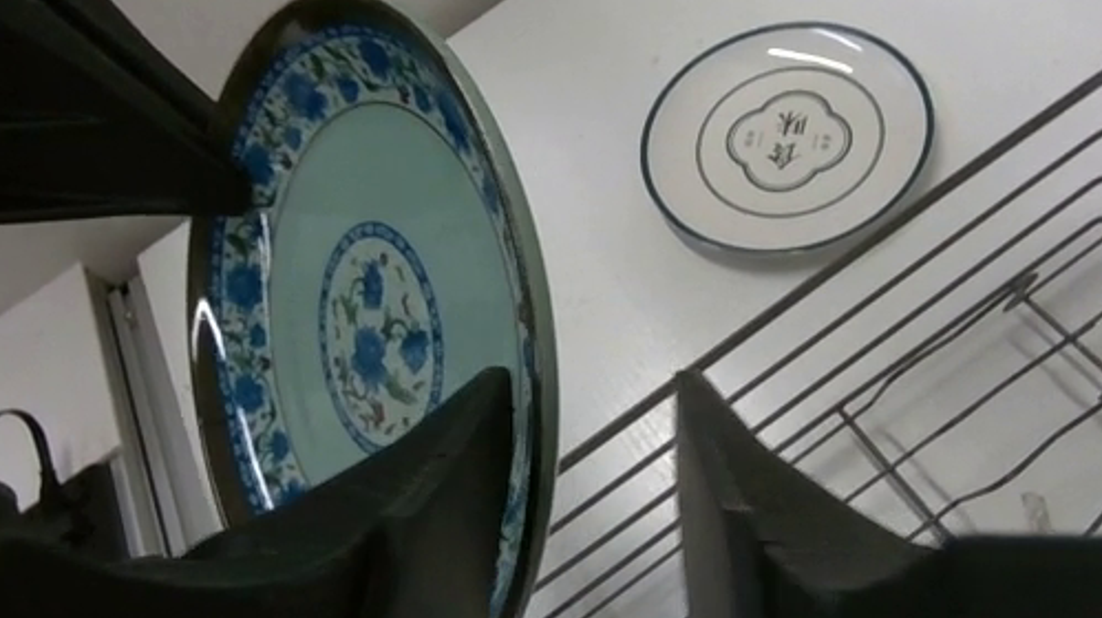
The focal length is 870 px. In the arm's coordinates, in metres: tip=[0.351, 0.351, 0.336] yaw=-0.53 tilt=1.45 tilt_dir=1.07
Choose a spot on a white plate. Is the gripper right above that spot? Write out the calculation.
White plate: at (787, 140)
Where the gripper would land: (590, 389)
Error right in the image ≈ 0.025 m
Error up in the image ≈ 0.310 m
Image right, in the arm's axes = (cos(yaw), sin(yaw)) = (cos(-0.53), sin(-0.53)) = (0.863, -0.506)
Image up, in the arm's axes = (-sin(yaw), cos(yaw)) = (0.506, 0.863)
Move = error right × image right + error up × image up = 0.025 × (0.863, -0.506) + 0.310 × (0.506, 0.863) = (0.178, 0.255) m
Target = tip + move = (0.351, 0.351) + (0.178, 0.255) = (0.529, 0.606) m
Distance to move = √(0.178² + 0.255²) = 0.311 m
Lined up (within 0.02 m)? 0.311 ≥ 0.02, so no
